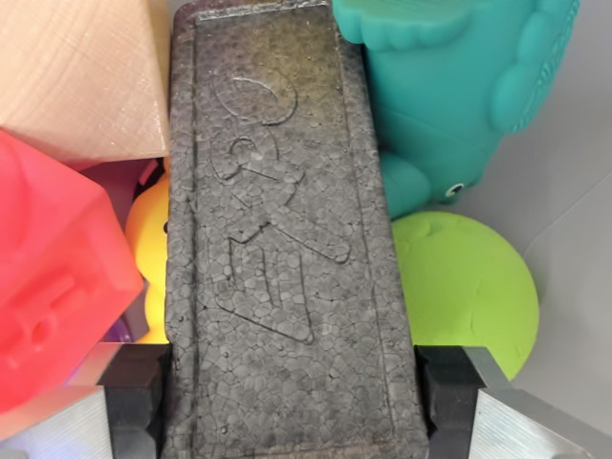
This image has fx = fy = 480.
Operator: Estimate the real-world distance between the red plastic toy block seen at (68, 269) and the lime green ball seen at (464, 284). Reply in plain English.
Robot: Between the red plastic toy block seen at (68, 269) and the lime green ball seen at (464, 284), the distance is 10.1 cm.
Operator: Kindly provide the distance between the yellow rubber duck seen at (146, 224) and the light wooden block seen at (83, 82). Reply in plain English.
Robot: The distance separating the yellow rubber duck seen at (146, 224) and the light wooden block seen at (83, 82) is roughly 4.1 cm.
